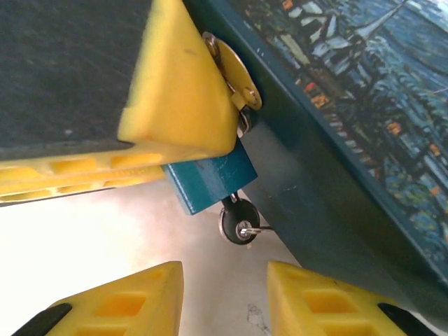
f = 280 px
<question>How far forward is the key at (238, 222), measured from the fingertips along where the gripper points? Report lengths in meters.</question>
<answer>0.009</answer>
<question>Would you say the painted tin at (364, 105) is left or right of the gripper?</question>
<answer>right</answer>
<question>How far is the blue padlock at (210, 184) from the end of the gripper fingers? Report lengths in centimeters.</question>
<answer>3.4</answer>
